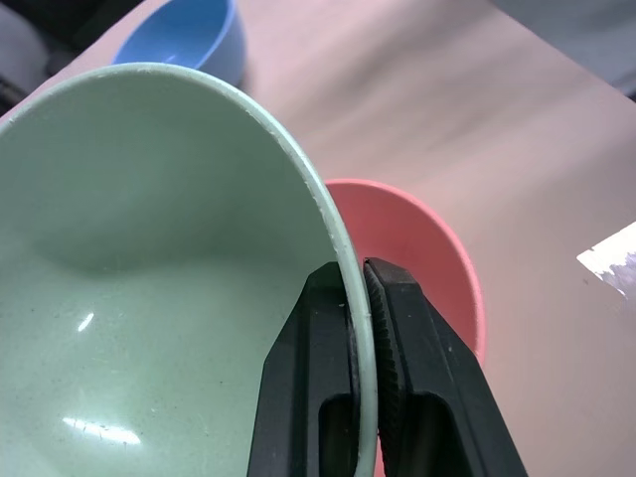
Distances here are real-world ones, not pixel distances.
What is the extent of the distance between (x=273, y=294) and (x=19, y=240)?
0.275ft

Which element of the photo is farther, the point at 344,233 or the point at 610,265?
the point at 610,265

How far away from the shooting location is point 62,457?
124mm

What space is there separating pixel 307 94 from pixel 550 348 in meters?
0.236

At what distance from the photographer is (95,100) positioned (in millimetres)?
96

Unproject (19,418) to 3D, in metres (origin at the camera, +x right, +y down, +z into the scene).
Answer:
(-0.098, 0.058, 0.127)

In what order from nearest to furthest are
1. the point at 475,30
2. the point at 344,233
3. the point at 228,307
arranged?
1. the point at 344,233
2. the point at 228,307
3. the point at 475,30

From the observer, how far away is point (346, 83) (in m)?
0.290

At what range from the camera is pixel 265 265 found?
113 millimetres

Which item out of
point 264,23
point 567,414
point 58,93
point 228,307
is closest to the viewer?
point 58,93

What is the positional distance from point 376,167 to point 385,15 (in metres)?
0.138

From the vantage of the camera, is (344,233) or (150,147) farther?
(150,147)

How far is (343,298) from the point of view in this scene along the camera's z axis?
0.073 m

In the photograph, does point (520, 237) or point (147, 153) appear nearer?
point (147, 153)

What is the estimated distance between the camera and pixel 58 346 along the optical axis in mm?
133

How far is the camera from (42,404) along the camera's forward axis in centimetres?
12.9

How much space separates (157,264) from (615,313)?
185 mm

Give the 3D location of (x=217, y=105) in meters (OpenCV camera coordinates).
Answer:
(-0.022, -0.029, 0.084)

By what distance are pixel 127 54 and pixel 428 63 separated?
0.929ft

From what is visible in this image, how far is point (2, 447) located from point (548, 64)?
306 mm

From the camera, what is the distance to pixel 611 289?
0.170m

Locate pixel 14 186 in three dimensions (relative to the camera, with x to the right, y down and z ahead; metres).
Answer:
(-0.089, -0.016, 0.112)

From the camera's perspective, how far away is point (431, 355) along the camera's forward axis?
0.203 feet
